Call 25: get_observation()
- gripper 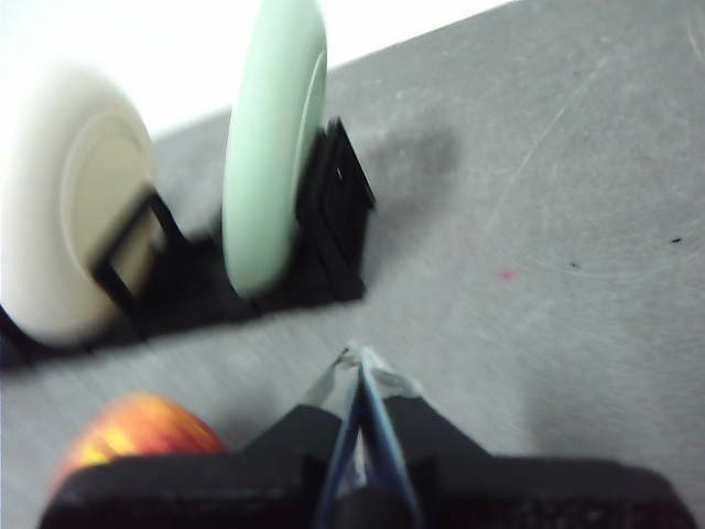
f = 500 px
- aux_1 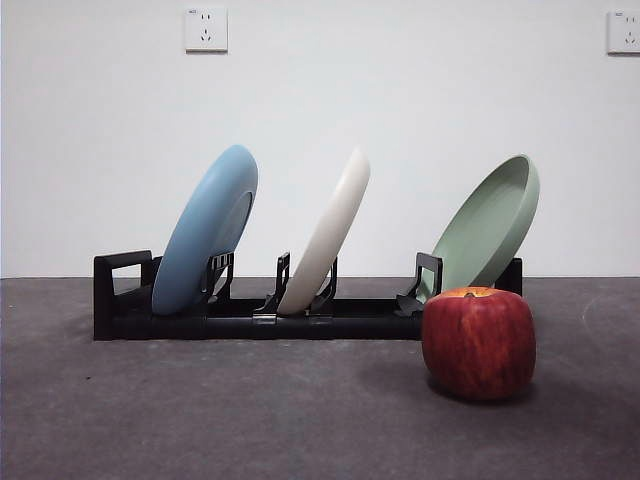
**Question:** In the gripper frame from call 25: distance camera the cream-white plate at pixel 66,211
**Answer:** around 313 mm

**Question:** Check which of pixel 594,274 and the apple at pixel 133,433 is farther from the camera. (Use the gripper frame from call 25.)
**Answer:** pixel 594,274

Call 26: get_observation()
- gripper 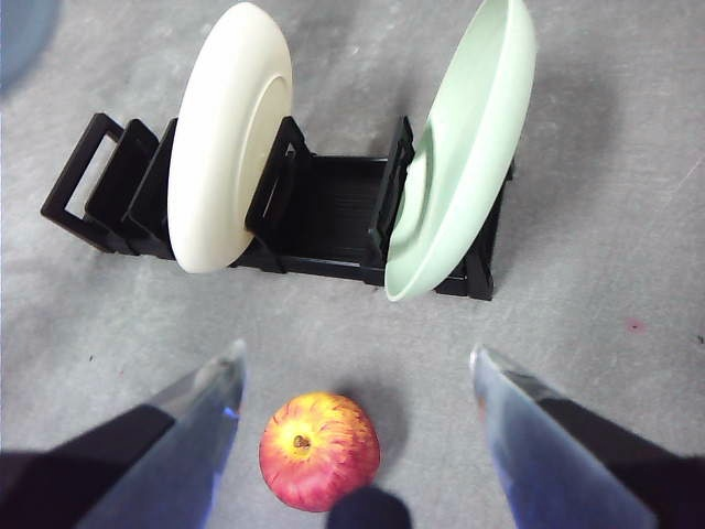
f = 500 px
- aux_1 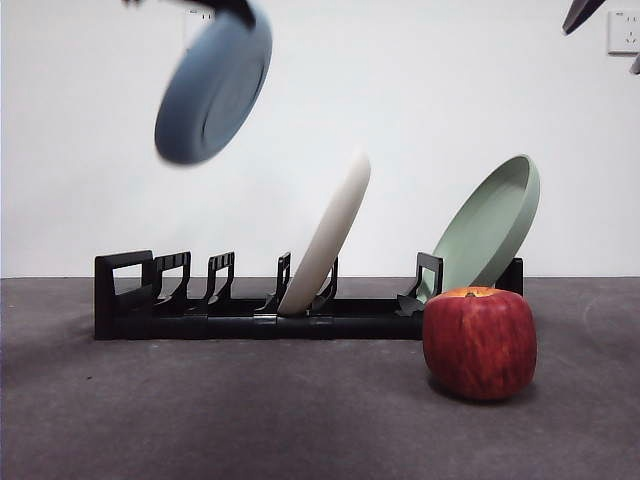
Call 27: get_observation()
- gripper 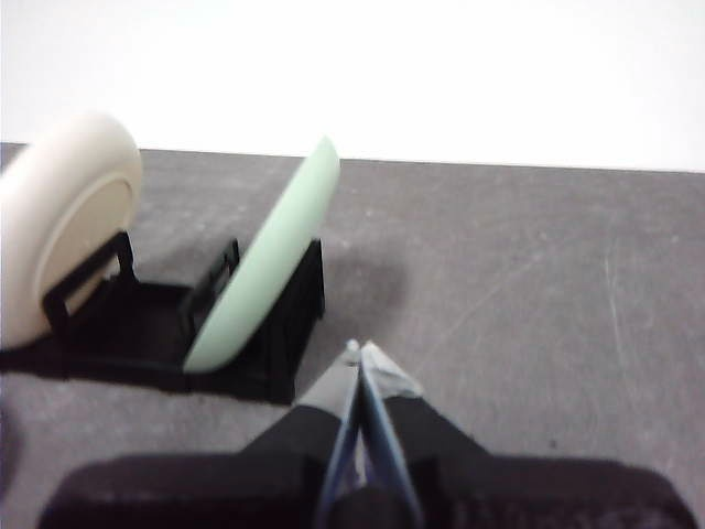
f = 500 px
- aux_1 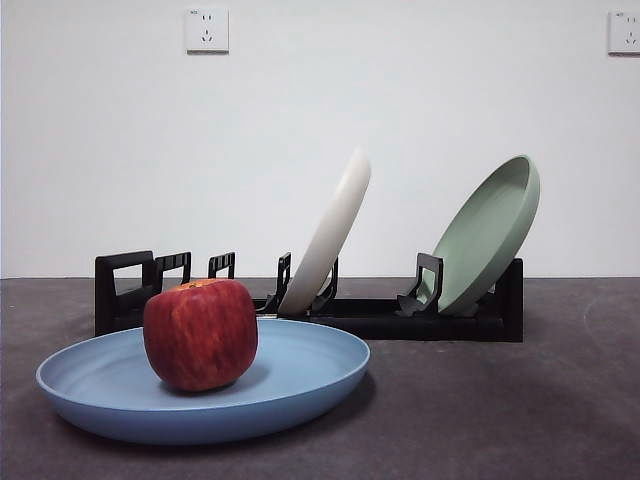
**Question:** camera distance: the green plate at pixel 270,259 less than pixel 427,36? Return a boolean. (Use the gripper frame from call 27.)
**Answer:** true

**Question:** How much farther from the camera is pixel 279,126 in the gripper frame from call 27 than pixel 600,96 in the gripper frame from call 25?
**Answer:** 387 mm

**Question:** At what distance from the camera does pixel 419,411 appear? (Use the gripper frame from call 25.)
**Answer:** around 94 mm

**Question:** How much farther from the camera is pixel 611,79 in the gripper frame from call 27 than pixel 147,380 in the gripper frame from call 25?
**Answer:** 334 mm

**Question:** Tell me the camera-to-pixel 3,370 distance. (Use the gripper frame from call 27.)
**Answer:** around 393 mm

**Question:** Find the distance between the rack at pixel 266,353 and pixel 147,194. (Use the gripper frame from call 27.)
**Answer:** around 430 mm

